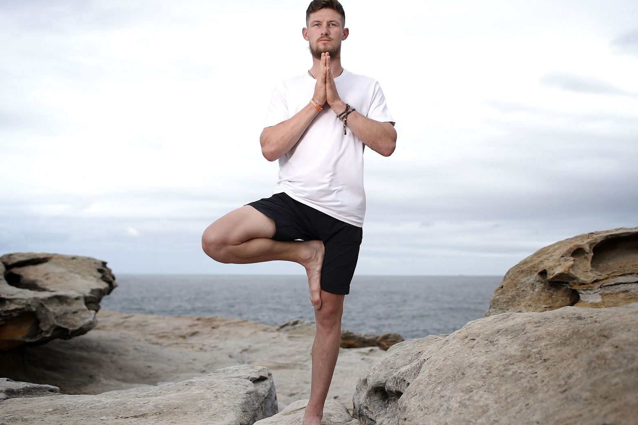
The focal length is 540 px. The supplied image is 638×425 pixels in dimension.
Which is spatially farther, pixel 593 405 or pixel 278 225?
pixel 278 225

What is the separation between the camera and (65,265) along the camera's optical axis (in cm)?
953

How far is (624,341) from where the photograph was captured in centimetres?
247

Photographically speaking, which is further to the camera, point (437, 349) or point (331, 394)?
point (331, 394)

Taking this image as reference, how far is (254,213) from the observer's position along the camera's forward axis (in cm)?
343

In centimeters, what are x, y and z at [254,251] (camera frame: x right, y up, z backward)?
(-41, -25, -344)

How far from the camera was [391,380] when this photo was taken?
388cm

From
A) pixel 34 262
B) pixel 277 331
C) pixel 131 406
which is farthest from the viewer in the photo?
pixel 277 331

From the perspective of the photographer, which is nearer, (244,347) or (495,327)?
(495,327)

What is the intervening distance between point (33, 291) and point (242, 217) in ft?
17.9

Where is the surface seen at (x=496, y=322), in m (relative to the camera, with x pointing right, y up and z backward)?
(1.17, -0.72, -3.55)

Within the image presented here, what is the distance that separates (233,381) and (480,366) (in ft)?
8.76

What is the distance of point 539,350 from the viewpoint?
9.35 ft

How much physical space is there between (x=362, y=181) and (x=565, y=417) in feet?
6.19

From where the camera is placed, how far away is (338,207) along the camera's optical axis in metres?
3.44

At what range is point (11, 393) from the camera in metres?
4.81

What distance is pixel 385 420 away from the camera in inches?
152

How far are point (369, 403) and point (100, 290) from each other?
21.4 feet

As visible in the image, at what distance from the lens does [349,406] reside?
5890mm

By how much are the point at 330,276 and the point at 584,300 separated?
2.95 metres

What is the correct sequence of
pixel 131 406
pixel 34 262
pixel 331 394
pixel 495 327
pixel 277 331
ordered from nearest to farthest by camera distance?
pixel 495 327 < pixel 131 406 < pixel 331 394 < pixel 34 262 < pixel 277 331

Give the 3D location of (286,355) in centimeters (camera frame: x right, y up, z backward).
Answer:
(-60, -266, -1006)

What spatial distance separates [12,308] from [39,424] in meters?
3.62
